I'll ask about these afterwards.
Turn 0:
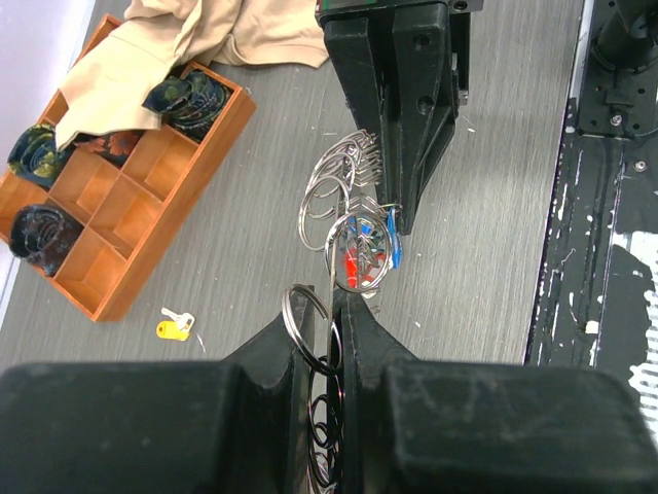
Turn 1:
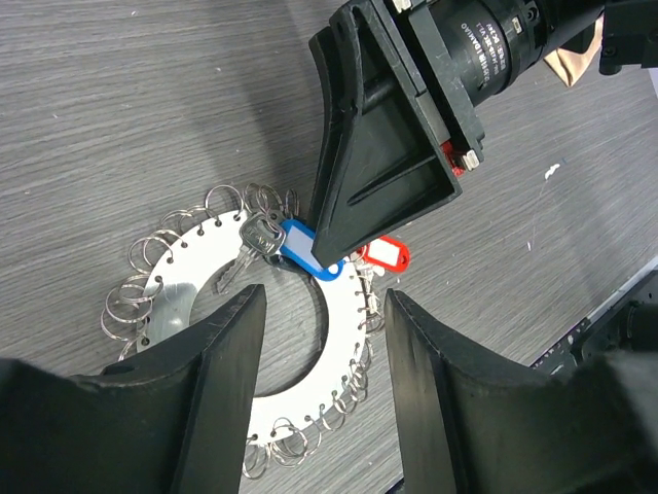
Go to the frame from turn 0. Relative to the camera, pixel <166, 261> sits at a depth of 0.542 m.
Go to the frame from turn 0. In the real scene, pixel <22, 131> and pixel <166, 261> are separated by 0.319 m, point to point.
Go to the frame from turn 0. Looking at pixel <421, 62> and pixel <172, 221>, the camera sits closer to pixel <421, 62>.
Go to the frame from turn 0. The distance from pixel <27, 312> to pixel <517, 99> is 0.723 m.
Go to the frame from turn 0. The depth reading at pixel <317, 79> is 0.528 m.
